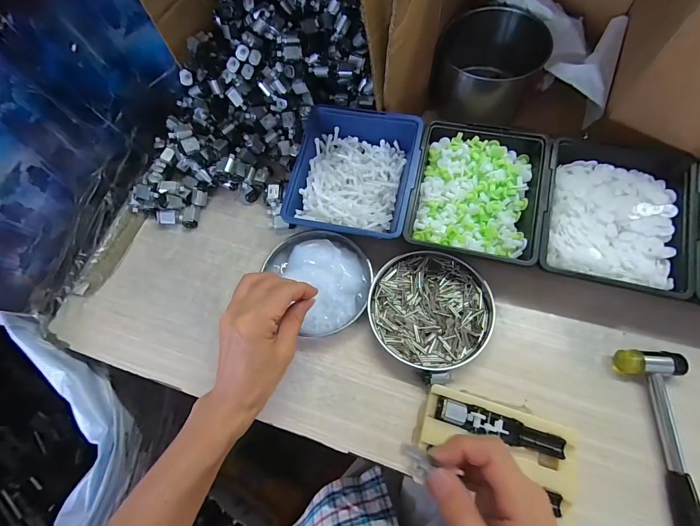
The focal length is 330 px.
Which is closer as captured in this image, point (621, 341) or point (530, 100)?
point (621, 341)

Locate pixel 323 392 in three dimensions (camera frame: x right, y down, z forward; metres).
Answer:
(-0.029, 0.141, 0.362)

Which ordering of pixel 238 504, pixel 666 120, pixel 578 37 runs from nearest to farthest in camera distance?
pixel 666 120 < pixel 578 37 < pixel 238 504

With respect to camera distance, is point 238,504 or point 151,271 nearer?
point 151,271

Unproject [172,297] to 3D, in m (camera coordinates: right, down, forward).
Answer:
(-0.221, 0.043, 0.416)

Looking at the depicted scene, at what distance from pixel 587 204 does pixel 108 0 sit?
1.933 feet

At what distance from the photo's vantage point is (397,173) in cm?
42.8

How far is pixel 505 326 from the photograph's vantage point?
38.2 centimetres

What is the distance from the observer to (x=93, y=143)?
40.5 centimetres

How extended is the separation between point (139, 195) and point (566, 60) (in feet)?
2.003

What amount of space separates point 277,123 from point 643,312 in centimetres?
53.0

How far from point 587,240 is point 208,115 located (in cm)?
49.8

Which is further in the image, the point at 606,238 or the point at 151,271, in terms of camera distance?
the point at 151,271

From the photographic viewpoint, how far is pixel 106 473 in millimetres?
358

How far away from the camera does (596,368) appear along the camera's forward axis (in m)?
0.361

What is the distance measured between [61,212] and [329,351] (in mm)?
357

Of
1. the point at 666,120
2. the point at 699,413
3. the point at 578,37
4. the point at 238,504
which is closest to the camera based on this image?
the point at 699,413

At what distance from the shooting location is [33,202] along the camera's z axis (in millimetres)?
364

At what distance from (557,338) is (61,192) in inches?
23.37

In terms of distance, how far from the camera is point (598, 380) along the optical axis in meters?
0.356

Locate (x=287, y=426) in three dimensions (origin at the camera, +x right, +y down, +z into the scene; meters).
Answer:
(-0.065, 0.171, 0.350)

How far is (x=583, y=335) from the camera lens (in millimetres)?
374

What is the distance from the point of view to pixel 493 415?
1.070 ft
